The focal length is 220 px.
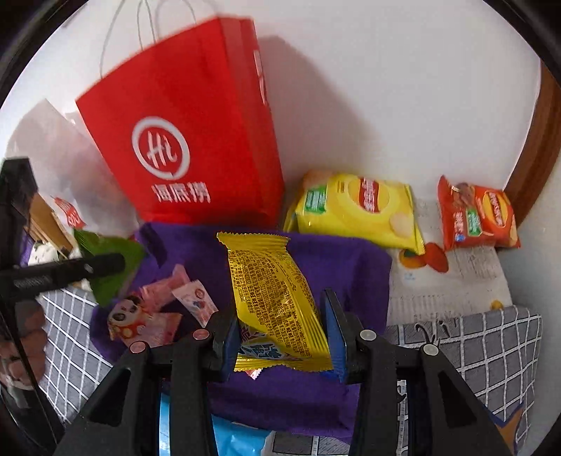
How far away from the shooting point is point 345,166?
0.31 m

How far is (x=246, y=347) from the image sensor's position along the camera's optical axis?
0.313ft

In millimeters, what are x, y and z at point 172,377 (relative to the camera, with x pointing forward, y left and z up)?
(51, 36, -44)

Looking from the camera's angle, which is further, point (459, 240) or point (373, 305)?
point (459, 240)

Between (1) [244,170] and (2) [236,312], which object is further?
(1) [244,170]

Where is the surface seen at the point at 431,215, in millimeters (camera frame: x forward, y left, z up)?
(299, -244, 38)

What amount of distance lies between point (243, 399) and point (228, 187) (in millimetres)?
222

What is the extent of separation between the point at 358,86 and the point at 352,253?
21.0 centimetres

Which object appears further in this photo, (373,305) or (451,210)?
(451,210)

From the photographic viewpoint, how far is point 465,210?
0.24m

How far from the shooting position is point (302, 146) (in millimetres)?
294

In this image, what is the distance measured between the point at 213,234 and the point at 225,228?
20 mm

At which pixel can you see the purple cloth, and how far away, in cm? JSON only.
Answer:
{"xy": [351, 267], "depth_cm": 23.4}

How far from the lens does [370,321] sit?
18.4cm

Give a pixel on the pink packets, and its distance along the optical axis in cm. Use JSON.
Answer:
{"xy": [153, 328], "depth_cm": 18.6}

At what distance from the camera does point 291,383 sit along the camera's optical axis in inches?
6.82

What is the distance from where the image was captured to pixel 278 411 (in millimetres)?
155

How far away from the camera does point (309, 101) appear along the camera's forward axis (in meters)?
0.24

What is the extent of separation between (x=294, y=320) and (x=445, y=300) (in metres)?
0.23

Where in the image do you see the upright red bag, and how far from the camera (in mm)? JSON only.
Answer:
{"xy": [196, 140], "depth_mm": 185}
